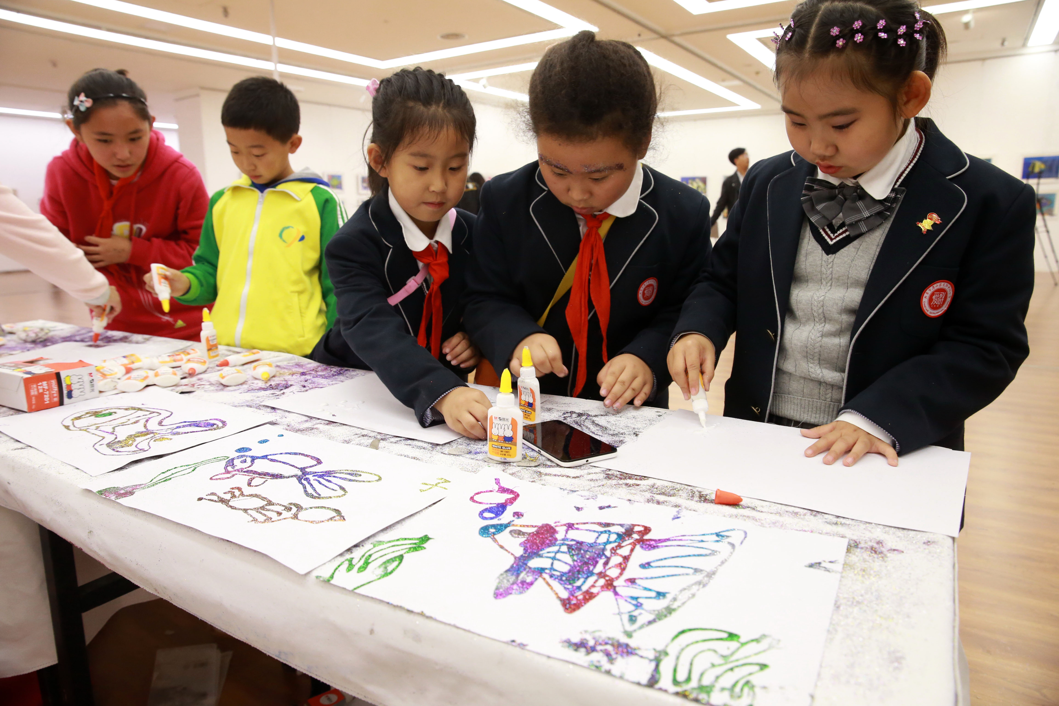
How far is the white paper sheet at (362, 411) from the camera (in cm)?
108.6
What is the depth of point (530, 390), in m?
0.96
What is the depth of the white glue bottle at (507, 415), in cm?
82.9
